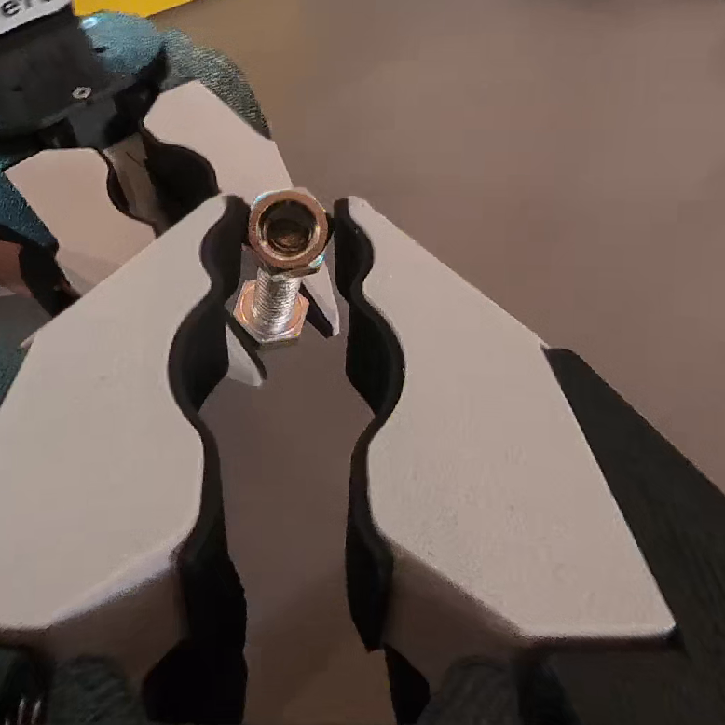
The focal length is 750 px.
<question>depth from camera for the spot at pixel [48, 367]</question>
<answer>Approx. 9.0 centimetres</answer>
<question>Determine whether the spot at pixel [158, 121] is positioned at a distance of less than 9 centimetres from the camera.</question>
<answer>No</answer>
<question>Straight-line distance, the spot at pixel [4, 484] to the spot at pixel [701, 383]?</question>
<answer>Approx. 31.5 centimetres</answer>
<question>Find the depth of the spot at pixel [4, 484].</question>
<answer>Approx. 7.6 centimetres</answer>
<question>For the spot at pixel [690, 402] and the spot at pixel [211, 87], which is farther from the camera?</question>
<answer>The spot at pixel [690, 402]</answer>
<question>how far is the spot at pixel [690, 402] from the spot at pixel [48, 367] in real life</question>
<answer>Approx. 29.7 centimetres</answer>
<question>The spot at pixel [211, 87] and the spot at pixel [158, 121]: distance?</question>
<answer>Approx. 2.2 centimetres</answer>
